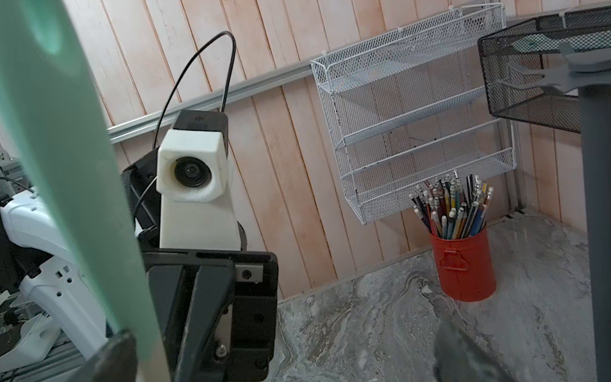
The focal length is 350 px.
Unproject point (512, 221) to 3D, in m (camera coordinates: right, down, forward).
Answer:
(0.439, 0.055, 0.768)

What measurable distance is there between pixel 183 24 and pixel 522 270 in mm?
749

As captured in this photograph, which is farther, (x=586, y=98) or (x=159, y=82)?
(x=159, y=82)

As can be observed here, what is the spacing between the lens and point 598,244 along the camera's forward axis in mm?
245

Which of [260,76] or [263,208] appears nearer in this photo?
[260,76]

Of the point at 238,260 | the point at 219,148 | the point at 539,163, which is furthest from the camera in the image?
the point at 539,163

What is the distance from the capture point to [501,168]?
2.352ft

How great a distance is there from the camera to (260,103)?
0.69m

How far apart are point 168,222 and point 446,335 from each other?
0.529 feet

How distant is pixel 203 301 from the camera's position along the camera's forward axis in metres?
0.18

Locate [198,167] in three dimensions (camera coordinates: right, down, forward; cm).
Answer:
(-6.0, -1.3, 18.8)

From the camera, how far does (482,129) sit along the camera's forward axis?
724 mm

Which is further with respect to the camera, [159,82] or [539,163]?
[539,163]

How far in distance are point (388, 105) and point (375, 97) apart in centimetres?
3.3

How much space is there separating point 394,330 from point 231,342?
0.49 m

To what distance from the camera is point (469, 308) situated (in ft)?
2.01

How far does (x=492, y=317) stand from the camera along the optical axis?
0.58 m

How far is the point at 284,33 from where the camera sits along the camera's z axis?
2.136 ft

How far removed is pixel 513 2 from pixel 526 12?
33mm

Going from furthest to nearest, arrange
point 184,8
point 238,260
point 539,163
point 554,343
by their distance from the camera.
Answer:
point 539,163, point 184,8, point 554,343, point 238,260

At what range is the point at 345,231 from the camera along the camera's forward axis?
31.40 inches

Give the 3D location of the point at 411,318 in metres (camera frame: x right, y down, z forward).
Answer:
(0.181, 0.202, 0.631)

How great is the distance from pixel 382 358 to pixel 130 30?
69.3 cm
